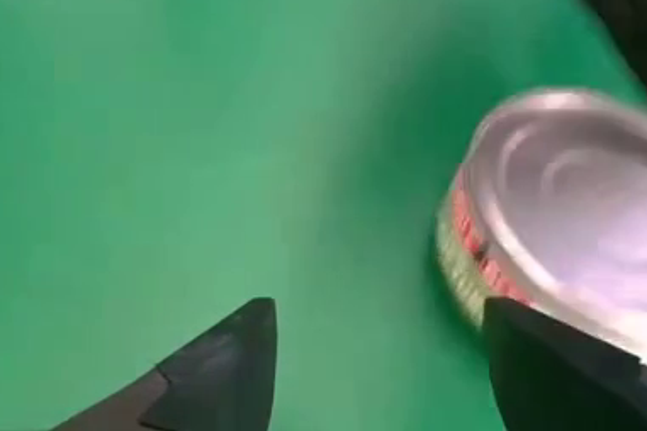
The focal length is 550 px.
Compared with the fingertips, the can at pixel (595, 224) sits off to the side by 2.7 in to the right.
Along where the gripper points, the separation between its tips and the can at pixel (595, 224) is 2.5 in.
